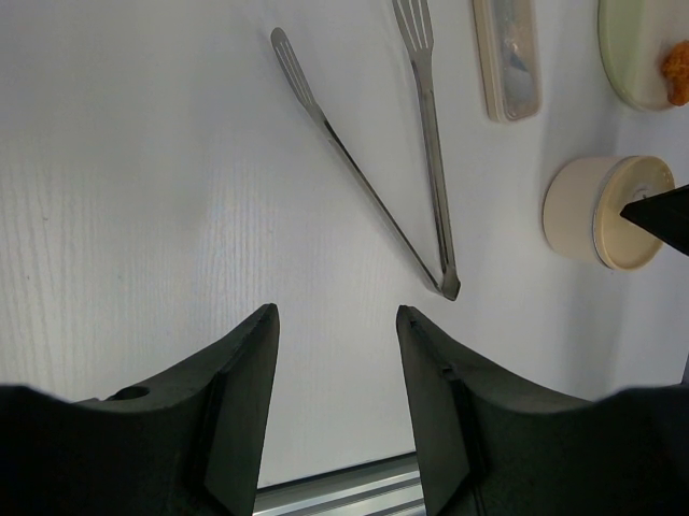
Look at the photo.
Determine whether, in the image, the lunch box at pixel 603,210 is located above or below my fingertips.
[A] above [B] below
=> A
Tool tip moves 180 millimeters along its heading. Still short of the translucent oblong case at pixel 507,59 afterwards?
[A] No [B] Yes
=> B
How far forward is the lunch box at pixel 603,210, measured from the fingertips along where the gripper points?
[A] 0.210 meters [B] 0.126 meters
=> A
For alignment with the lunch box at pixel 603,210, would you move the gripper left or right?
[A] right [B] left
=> A
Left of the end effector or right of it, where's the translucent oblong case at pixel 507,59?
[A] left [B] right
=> B
